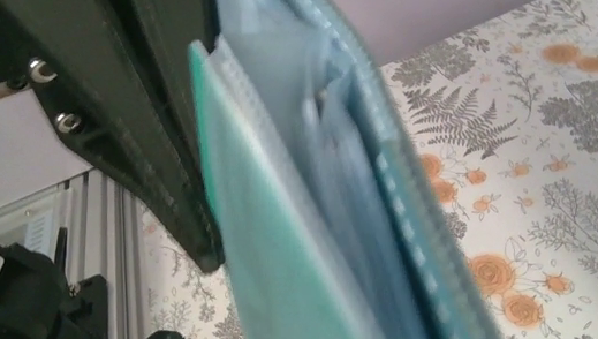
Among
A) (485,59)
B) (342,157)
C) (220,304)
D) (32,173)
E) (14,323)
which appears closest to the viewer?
(342,157)

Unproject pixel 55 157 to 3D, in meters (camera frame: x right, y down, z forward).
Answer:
(-0.342, -0.017, 0.690)

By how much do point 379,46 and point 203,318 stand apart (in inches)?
17.65

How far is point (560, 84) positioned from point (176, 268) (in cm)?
48.1

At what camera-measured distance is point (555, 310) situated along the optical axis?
0.393 metres

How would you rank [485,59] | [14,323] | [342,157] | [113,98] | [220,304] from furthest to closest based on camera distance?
1. [485,59]
2. [220,304]
3. [14,323]
4. [113,98]
5. [342,157]

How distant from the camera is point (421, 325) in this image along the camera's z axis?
0.060 metres

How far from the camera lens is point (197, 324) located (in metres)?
0.484

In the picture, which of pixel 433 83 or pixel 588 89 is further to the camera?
pixel 433 83

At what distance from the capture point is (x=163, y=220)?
0.360 feet

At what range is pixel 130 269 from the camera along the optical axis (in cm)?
56.2

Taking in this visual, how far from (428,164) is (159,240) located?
0.320m

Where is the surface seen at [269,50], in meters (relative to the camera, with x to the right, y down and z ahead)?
(-0.005, -0.019, 0.077)

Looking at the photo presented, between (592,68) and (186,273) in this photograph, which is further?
(592,68)

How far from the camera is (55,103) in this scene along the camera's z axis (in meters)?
0.133

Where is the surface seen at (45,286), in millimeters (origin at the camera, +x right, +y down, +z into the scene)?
(-214, 99, 411)

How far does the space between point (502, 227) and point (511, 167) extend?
0.077m

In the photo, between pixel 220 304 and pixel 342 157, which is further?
pixel 220 304

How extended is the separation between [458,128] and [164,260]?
0.365m

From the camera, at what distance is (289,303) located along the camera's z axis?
2.79 inches

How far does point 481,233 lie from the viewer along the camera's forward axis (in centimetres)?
46.2

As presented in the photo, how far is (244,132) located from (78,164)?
2.332 feet

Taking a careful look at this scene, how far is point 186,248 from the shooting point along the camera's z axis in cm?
10.9
